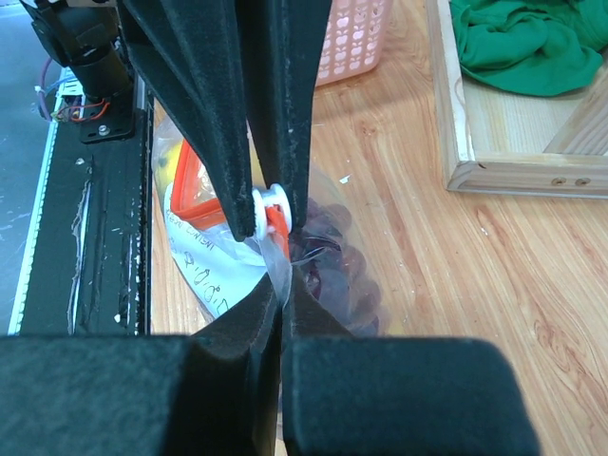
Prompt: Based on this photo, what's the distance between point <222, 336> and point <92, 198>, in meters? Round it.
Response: 0.43 m

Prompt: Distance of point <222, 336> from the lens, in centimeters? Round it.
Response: 8 cm

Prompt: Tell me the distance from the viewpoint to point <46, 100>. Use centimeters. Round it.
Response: 53 cm

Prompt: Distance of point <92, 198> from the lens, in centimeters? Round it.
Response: 44 cm

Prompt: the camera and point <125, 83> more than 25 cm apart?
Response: yes

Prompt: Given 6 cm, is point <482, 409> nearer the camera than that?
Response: yes

